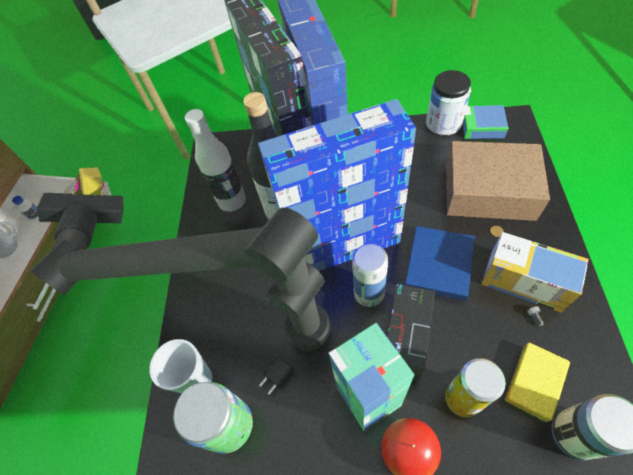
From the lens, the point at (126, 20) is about 60.9 inches away.
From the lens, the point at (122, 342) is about 55.3 inches away.
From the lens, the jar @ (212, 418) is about 21.8 inches away.
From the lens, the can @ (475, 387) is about 21.1 inches away.
